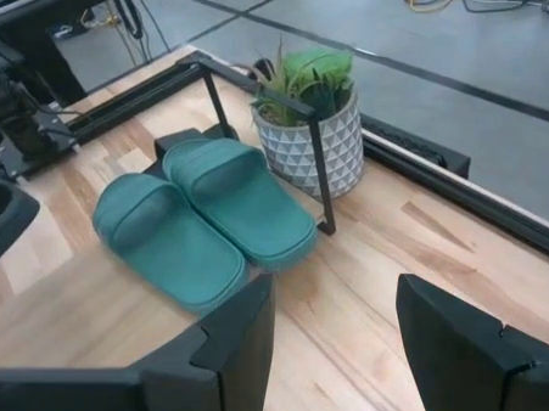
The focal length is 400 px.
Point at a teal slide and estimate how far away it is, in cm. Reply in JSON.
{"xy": [218, 169], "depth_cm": 45.6}
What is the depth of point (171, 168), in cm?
49.5
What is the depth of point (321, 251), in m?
0.484
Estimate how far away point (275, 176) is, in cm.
51.5
